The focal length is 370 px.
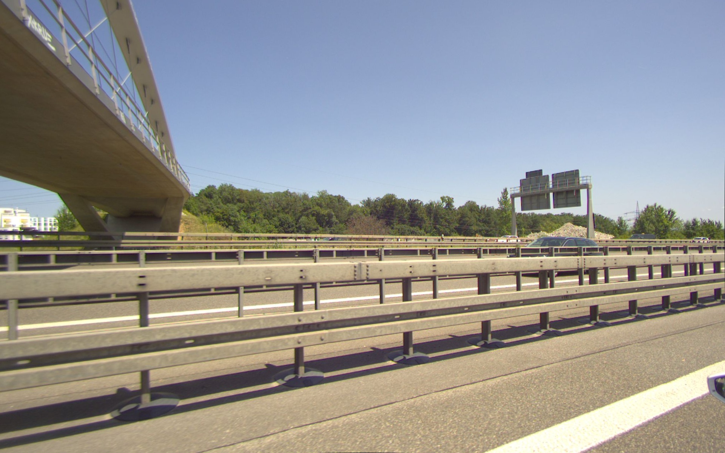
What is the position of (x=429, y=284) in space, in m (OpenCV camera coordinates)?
(1.81, 1.51, 10.52)

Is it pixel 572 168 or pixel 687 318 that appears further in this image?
pixel 572 168

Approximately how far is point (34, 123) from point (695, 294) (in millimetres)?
22940

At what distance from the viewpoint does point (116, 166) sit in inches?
969

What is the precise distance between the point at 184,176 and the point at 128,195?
9032 mm

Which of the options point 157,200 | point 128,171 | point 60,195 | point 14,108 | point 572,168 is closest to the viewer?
point 14,108

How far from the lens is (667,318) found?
6.62 m

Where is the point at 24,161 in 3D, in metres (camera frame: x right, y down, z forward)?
(-21.14, -4.01, 23.05)

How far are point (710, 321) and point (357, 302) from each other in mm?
6386

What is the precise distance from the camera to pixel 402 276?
4.33 meters

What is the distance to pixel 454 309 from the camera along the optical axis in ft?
14.0

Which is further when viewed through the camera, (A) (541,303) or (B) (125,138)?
(B) (125,138)

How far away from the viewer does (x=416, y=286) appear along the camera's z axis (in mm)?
10209

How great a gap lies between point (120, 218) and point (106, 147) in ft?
135

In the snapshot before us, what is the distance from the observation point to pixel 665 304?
25.2ft

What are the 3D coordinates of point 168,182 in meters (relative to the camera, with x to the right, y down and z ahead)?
(-16.73, -3.80, 31.65)

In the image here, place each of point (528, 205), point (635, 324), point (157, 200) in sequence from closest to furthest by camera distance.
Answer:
1. point (635, 324)
2. point (157, 200)
3. point (528, 205)

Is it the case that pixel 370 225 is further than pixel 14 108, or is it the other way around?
pixel 370 225

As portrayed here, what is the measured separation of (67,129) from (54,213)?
142ft

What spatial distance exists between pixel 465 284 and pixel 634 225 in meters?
84.1

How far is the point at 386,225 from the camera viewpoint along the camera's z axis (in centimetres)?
3039

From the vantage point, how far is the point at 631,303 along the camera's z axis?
7.28 meters

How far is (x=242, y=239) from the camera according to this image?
21906mm
